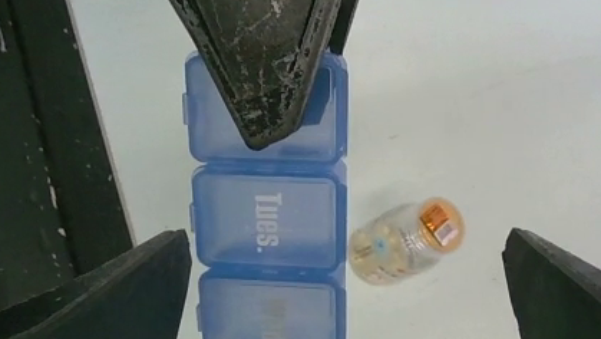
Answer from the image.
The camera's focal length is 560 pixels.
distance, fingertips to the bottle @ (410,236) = 9.1in
